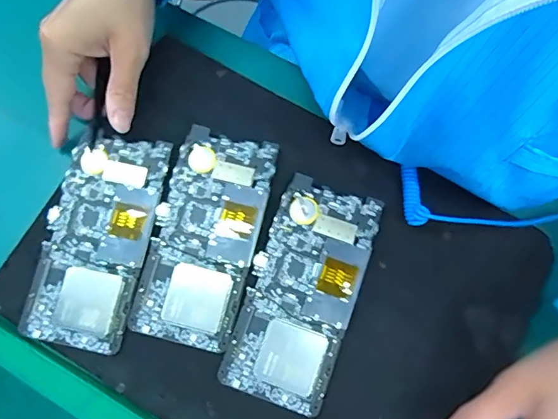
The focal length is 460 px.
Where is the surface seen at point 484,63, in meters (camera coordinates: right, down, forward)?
(0.104, -0.074, 0.235)

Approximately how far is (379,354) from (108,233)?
21.1 centimetres

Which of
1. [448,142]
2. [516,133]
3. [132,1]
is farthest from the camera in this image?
[132,1]

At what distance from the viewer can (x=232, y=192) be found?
0.340 meters

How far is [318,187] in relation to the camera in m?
0.343

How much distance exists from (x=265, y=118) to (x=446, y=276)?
0.184 m

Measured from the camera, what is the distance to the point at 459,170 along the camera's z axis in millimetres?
291

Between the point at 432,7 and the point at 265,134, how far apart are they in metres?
0.163

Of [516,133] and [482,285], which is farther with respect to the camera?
[482,285]

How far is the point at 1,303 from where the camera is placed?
1.072 feet

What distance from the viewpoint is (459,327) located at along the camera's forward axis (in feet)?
1.048

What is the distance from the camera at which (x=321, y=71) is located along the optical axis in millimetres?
281

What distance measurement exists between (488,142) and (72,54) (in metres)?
0.274

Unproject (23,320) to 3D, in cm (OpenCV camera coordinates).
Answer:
(-17.8, 7.7, 32.0)

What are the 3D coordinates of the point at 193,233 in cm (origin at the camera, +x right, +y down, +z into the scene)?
(-6.3, 1.7, 33.6)

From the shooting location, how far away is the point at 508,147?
0.260 metres

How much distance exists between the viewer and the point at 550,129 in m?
0.244

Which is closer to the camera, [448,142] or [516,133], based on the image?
[516,133]

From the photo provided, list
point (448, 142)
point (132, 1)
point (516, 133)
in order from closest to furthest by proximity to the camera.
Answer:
1. point (516, 133)
2. point (448, 142)
3. point (132, 1)

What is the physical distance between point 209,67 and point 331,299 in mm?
208

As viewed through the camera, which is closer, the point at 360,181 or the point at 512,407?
the point at 512,407

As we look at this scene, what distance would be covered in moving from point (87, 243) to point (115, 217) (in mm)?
27

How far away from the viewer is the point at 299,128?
375 millimetres
